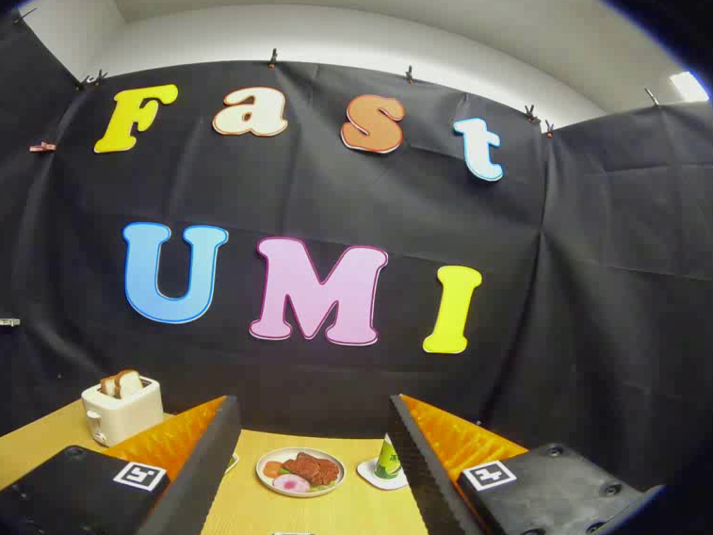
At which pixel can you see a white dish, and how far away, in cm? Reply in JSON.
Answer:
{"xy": [370, 477], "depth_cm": 53.5}

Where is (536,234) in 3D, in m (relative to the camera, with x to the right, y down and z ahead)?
(0.643, -0.140, 0.962)

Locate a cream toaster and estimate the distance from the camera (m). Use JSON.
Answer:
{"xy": [121, 407], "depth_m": 0.457}

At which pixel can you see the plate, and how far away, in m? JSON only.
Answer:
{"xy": [300, 473], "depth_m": 0.519}

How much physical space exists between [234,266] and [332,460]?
62.1cm

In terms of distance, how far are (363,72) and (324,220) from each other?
0.654 m

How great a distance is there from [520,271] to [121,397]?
1.222 meters

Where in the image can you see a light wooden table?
(359, 530)

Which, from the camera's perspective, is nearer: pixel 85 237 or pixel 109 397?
pixel 109 397

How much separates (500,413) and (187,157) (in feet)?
4.685

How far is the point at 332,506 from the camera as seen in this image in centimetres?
42.4

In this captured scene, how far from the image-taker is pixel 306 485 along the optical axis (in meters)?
0.481

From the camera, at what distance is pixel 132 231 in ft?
2.350

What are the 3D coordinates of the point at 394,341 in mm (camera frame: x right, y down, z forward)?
(110, 238, 850)

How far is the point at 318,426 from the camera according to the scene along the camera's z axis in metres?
0.799

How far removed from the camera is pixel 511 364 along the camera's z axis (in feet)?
3.128

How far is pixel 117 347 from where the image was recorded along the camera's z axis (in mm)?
692

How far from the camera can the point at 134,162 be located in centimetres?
72.1

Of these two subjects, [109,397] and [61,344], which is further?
[61,344]

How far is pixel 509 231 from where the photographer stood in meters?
0.937
